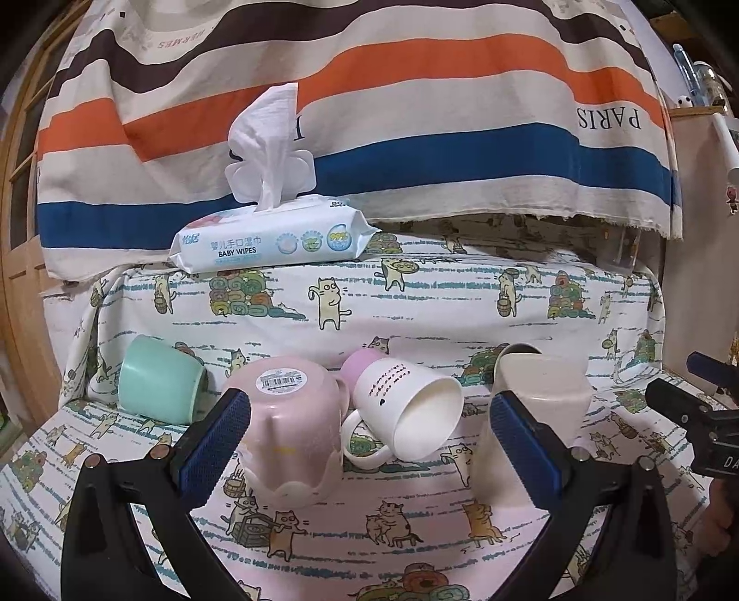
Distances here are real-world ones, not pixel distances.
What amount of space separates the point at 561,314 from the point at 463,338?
0.484ft

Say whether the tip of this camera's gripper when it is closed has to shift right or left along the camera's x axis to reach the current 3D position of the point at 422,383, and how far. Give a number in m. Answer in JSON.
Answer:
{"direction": "right", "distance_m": 0.041}

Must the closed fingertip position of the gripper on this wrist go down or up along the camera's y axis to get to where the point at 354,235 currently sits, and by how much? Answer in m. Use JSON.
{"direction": "up", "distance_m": 0.106}

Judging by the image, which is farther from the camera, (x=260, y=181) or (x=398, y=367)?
(x=260, y=181)

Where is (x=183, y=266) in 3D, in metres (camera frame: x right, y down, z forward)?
(-0.195, -0.045, 0.252)

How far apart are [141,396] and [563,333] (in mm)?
506

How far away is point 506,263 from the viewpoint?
0.31 m

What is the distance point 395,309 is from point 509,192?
7.59 inches

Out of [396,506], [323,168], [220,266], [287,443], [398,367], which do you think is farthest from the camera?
[323,168]

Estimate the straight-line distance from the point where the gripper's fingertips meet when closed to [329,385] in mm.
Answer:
59

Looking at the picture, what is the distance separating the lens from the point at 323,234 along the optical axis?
262 mm

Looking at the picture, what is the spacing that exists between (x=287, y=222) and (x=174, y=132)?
0.21m

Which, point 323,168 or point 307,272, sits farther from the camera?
point 323,168

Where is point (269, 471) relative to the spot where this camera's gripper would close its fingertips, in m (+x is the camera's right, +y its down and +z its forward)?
(-0.064, 0.071, 0.024)

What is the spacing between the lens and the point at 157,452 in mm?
60

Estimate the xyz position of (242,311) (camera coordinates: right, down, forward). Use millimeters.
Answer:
(-134, 3, 281)

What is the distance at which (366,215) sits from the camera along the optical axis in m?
0.37

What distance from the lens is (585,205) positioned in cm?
31.6

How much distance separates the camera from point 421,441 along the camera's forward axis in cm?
23.5

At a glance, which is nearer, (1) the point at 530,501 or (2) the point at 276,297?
(1) the point at 530,501

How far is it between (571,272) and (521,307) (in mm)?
103

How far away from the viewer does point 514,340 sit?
30.3cm

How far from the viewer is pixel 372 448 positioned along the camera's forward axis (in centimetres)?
22.8

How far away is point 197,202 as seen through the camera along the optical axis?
31.1cm

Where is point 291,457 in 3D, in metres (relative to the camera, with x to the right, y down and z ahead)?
(-0.047, 0.092, 0.154)

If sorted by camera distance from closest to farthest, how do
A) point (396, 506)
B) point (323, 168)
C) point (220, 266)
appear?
point (396, 506), point (220, 266), point (323, 168)

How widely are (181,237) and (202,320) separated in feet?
0.32
